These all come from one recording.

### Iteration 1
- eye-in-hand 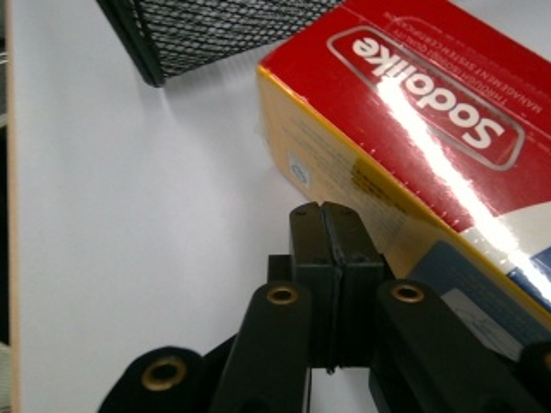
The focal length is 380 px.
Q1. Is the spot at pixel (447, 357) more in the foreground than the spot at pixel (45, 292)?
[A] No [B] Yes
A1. B

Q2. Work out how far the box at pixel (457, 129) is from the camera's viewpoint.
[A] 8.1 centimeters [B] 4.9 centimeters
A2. A

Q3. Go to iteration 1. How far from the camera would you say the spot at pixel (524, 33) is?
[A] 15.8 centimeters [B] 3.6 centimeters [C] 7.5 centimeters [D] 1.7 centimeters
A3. A


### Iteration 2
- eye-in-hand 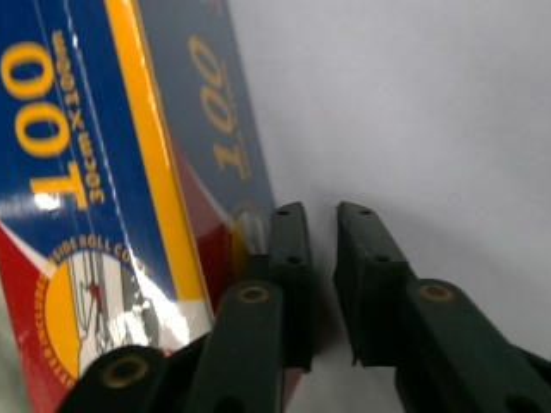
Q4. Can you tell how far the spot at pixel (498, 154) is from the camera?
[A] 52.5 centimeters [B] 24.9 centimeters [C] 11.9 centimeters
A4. C

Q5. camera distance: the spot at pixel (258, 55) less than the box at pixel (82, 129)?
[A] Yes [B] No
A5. B


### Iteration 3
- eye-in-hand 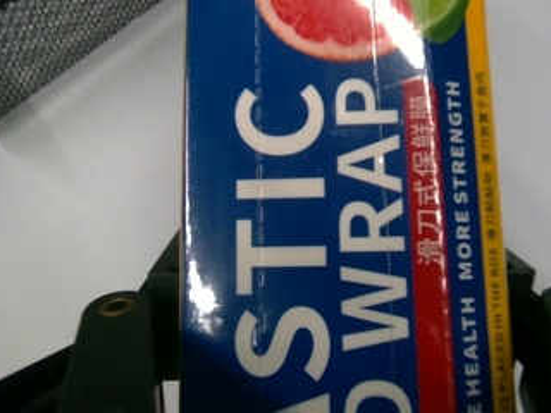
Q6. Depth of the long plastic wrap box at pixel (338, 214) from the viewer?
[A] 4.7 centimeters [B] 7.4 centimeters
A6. B

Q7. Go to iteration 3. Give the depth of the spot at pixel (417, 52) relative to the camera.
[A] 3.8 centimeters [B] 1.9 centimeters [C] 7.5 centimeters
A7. C

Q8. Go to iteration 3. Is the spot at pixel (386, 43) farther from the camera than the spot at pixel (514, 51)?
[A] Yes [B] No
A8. B

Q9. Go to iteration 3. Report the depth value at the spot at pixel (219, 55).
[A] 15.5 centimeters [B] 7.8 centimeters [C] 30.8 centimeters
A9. B

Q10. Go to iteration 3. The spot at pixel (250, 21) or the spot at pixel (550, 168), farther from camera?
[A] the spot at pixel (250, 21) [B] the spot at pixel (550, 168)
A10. B

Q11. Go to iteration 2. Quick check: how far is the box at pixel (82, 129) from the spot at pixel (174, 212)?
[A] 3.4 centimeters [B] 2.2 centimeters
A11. A

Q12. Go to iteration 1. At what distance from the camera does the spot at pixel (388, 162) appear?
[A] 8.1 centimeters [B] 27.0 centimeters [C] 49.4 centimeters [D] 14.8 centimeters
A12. A

